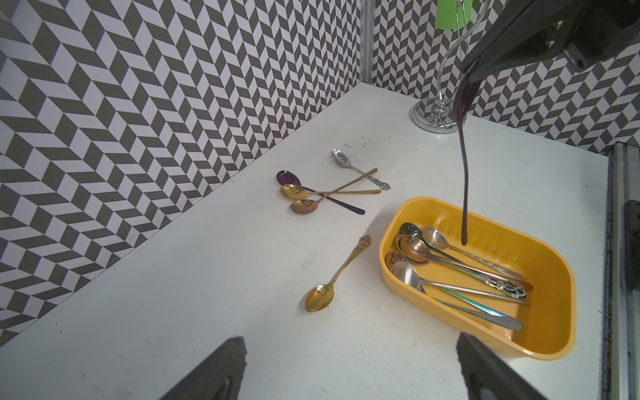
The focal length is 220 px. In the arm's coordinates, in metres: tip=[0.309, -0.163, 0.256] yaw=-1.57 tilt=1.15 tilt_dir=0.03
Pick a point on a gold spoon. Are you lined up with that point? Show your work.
Gold spoon: at (332, 280)
Going straight down, the gripper lands at: (346, 384)
Gap right in the image ≈ -0.018 m
Gap up in the image ≈ 0.128 m
Image right, in the arm's axes = (cos(yaw), sin(yaw)) = (cos(-1.57), sin(-1.57)) = (0.001, -1.000)
Image up, in the arm's axes = (-sin(yaw), cos(yaw)) = (1.000, 0.001)
Move = gap right · image right + gap up · image up = -0.018 · (0.001, -1.000) + 0.128 · (1.000, 0.001) = (0.128, 0.018) m
Target = tip + move = (0.309, -0.163) + (0.128, 0.018) = (0.437, -0.145) m
Distance to move = √(0.128² + 0.018²) = 0.129 m
Lined up (within 0.02 m)? 0.129 ≥ 0.02, so no
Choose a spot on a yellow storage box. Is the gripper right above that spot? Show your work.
Yellow storage box: at (540, 332)
Going straight down, the gripper lands at: (346, 384)
Gap right in the image ≈ 0.254 m
Gap up in the image ≈ 0.048 m
Image right, in the arm's axes = (cos(yaw), sin(yaw)) = (cos(-1.57), sin(-1.57)) = (0.001, -1.000)
Image up, in the arm's axes = (-sin(yaw), cos(yaw)) = (1.000, 0.001)
Move = gap right · image right + gap up · image up = 0.254 · (0.001, -1.000) + 0.048 · (1.000, 0.001) = (0.048, -0.254) m
Target = tip + move = (0.309, -0.163) + (0.048, -0.254) = (0.357, -0.417) m
Distance to move = √(0.048² + (-0.254)²) = 0.258 m
Lined up (within 0.02 m)? 0.258 ≥ 0.02, so no
